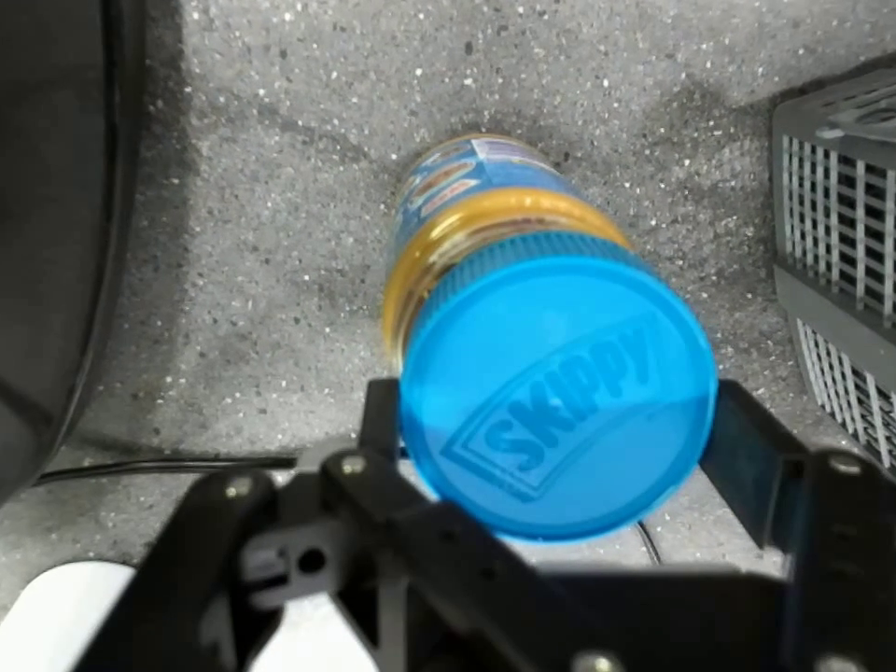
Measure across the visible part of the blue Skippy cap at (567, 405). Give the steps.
Physical size ≈ 7.3 cm
Endpoints: (440, 281), (664, 499)
Apparent size = √((664 − 440)² + (499 − 281)²) = 313 px
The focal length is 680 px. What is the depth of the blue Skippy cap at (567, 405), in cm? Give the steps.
Depth = focal length × physical size / apparent size = 680 × 7.3 / 313 = 15.9 cm
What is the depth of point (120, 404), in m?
0.314
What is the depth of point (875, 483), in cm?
11.5
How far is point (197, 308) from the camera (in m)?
0.294
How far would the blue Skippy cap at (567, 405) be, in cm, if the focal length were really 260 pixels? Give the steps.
Depth = focal length × physical size / apparent size = 260 × 7.3 / 313 = 6.1 cm
